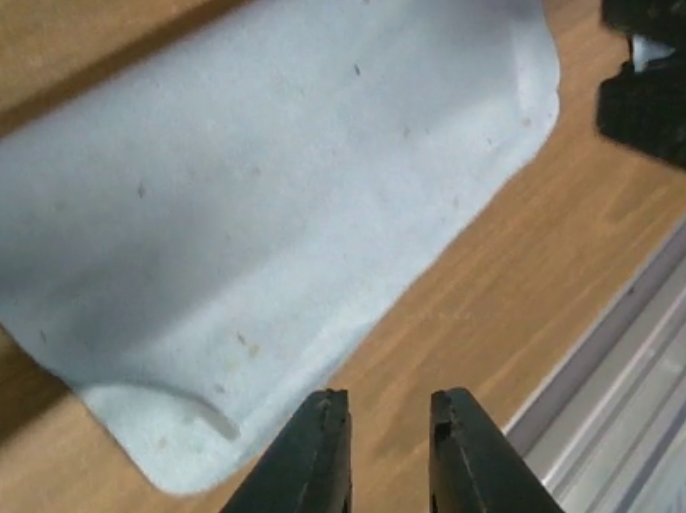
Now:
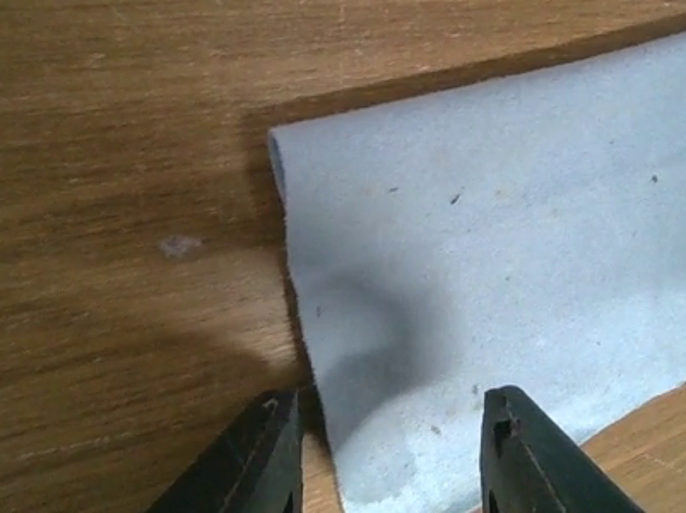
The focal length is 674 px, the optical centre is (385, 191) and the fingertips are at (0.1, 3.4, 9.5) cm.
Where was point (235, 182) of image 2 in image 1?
out of view
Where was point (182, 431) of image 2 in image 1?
out of view
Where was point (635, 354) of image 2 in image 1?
[383, 250]
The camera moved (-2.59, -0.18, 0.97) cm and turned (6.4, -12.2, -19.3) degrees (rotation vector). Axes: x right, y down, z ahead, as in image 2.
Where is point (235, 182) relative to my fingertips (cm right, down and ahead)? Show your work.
Same point in image 1: out of view, so can't triangulate
Depth ≈ 8.3 cm
Right of the camera = (x − centre x) × depth / focal length = (235 − 385) × 8.3 / 674 = -1.8 cm
Down from the camera = (y − centre y) × depth / focal length = (182 − 191) × 8.3 / 674 = -0.1 cm
From the fingertips = (right, down, depth) − fingertips = (-1.8, -0.1, 8.3) − (0.1, 3.4, 9.5) = (-1.9, -3.5, -1.2) cm
Would the fingertips close on that exact spot? no
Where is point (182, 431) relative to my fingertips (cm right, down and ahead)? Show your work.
Same point in image 1: out of view, so can't triangulate
Depth ≈ 9.0 cm
Right of the camera = (x − centre x) × depth / focal length = (182 − 385) × 9.0 / 674 = -2.7 cm
Down from the camera = (y − centre y) × depth / focal length = (431 − 191) × 9.0 / 674 = 3.2 cm
From the fingertips = (right, down, depth) − fingertips = (-2.7, 3.2, 9.0) − (0.1, 3.4, 9.5) = (-2.8, -0.2, -0.5) cm
Would the fingertips close on that exact spot? maybe
